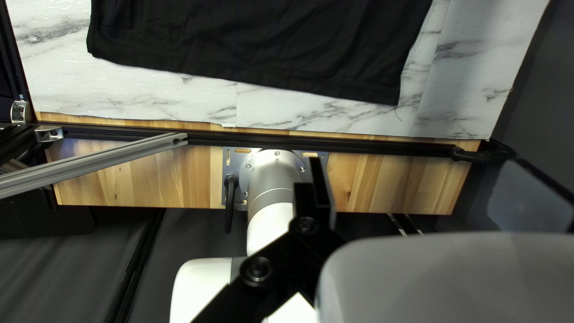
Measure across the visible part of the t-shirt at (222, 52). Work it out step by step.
Actual span ~ 47.0 cm
Edges: (89, 52), (408, 52)
Apparent span = 408 - 89 = 319 px
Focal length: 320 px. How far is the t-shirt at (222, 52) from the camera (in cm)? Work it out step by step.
Distance = focal length * actual span / apparent span = 320 * 47.0 / 319 = 47.1 cm
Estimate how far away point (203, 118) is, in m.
0.512
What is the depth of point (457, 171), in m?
0.612
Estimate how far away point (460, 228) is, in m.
0.666
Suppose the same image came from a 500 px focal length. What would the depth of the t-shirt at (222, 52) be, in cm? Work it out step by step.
Distance = focal length * actual span / apparent span = 500 * 47.0 / 319 = 73.7 cm
